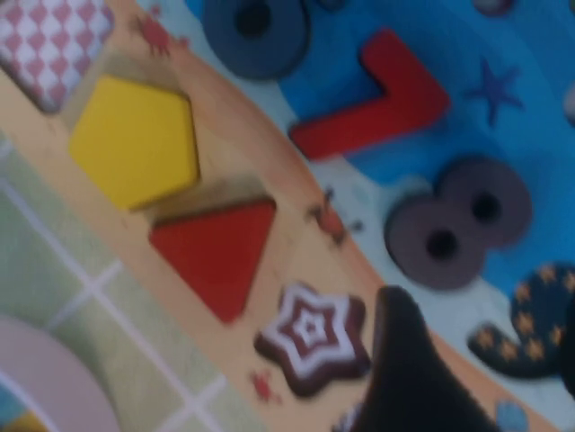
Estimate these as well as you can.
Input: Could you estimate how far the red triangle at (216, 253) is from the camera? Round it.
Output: 15cm
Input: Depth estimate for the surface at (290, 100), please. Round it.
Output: 15cm
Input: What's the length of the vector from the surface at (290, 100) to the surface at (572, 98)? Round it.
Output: 7cm
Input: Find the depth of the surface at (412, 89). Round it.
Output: 14cm
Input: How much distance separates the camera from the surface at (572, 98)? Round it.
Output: 14cm
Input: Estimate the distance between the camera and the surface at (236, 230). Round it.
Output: 15cm
